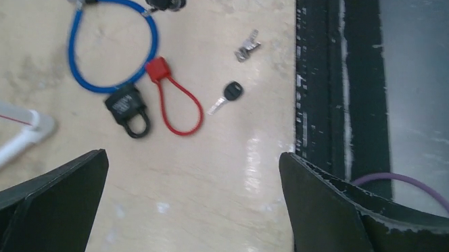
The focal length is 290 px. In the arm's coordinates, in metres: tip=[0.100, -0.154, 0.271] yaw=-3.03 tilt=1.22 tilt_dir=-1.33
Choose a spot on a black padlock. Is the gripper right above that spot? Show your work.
Black padlock: at (126, 106)
Spot straight below the gripper: (266, 195)
Gap right in the image ~ -0.199 m
Gap up in the image ~ 0.135 m
Image right, in the arm's axes = (cos(yaw), sin(yaw)) = (cos(-3.03), sin(-3.03)) = (-0.994, -0.111)
Image up, in the arm's axes = (-sin(yaw), cos(yaw)) = (0.111, -0.994)
Move = gap right * image right + gap up * image up = -0.199 * (-0.994, -0.111) + 0.135 * (0.111, -0.994) = (0.213, -0.112) m
Target = tip + move = (0.100, -0.154) + (0.213, -0.112) = (0.313, -0.266) m
Distance to move = sqrt(0.213**2 + (-0.112)**2) = 0.241 m
Lined up (within 0.02 m)? 0.241 >= 0.02, so no
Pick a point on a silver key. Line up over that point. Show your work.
Silver key: at (250, 44)
Spot straight below the gripper: (266, 195)
Gap right in the image ~ -0.007 m
Gap up in the image ~ 0.223 m
Image right, in the arm's axes = (cos(yaw), sin(yaw)) = (cos(-3.03), sin(-3.03)) = (-0.994, -0.111)
Image up, in the arm's axes = (-sin(yaw), cos(yaw)) = (0.111, -0.994)
Move = gap right * image right + gap up * image up = -0.007 * (-0.994, -0.111) + 0.223 * (0.111, -0.994) = (0.032, -0.221) m
Target = tip + move = (0.100, -0.154) + (0.032, -0.221) = (0.132, -0.375) m
Distance to move = sqrt(0.032**2 + (-0.221)**2) = 0.223 m
Lined up already (within 0.02 m)? 0.223 >= 0.02, so no
